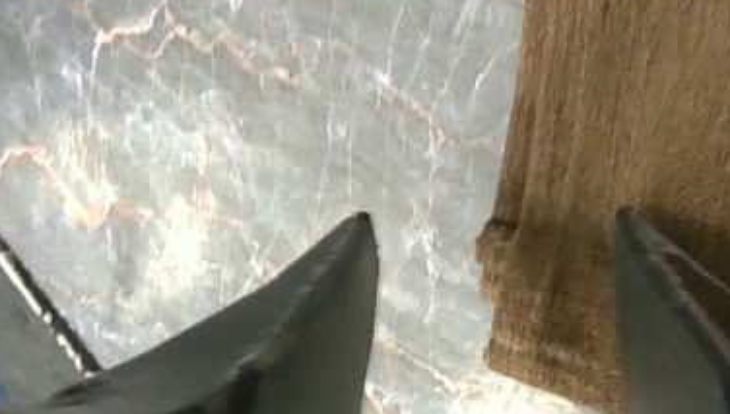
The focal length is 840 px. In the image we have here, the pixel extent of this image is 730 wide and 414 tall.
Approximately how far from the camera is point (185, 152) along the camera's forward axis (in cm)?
25.0

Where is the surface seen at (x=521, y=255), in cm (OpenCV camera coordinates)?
(3.1, 1.0, 16.6)

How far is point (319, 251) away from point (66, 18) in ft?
0.620

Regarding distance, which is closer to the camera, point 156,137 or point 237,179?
point 237,179

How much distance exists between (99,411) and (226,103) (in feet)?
0.546

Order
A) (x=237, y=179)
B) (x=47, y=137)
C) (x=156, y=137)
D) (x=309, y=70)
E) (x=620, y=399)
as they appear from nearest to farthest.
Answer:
(x=620, y=399)
(x=309, y=70)
(x=237, y=179)
(x=156, y=137)
(x=47, y=137)

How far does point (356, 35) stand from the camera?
0.192 meters

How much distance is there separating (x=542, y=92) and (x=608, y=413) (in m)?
0.064

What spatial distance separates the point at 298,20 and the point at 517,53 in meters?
0.065

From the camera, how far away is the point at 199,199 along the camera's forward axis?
0.250 metres

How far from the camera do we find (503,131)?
0.167 m

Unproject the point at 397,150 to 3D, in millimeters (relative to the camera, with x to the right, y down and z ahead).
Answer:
(8, -13, 190)

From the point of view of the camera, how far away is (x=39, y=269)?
13.07 inches

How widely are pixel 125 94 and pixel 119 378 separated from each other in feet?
0.630

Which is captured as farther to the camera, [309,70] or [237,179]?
[237,179]

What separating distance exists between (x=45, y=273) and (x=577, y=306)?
0.229 meters

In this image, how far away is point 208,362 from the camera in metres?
0.089

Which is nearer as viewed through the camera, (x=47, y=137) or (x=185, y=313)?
(x=185, y=313)

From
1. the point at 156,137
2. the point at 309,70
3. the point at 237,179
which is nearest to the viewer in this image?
the point at 309,70

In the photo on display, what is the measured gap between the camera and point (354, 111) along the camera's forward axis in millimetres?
197

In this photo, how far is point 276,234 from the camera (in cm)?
22.8

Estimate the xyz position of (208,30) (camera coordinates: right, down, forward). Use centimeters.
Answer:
(-4.1, -4.8, 23.1)

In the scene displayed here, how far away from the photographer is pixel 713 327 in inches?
3.60
